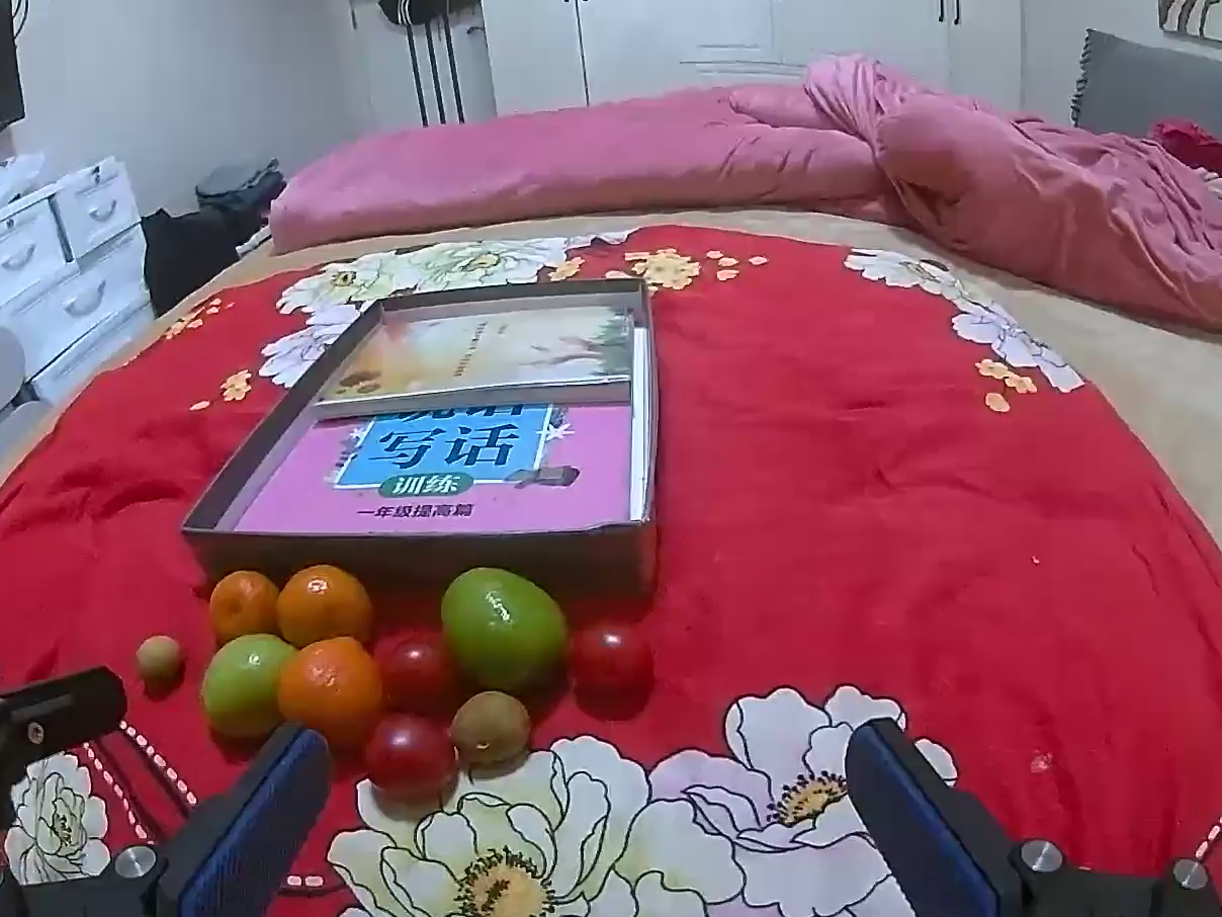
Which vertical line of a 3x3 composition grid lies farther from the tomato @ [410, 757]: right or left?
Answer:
right
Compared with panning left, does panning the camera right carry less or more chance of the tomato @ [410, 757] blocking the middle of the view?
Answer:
less
